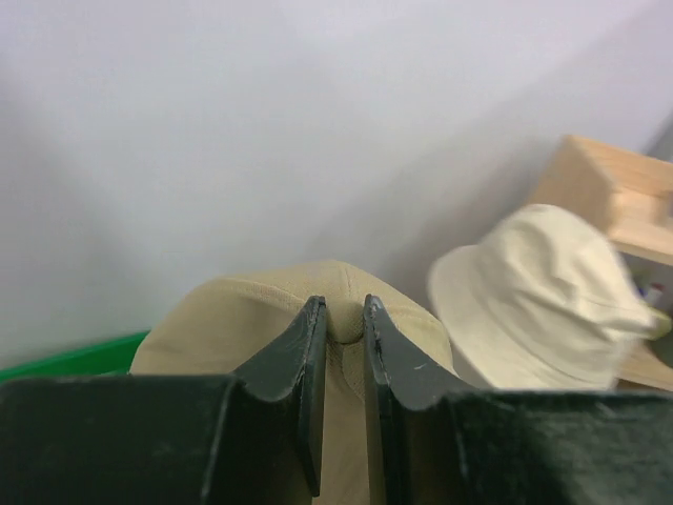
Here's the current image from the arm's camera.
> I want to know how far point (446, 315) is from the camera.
444 millimetres
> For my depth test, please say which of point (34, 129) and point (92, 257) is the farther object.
point (92, 257)
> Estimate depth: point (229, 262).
634 millimetres
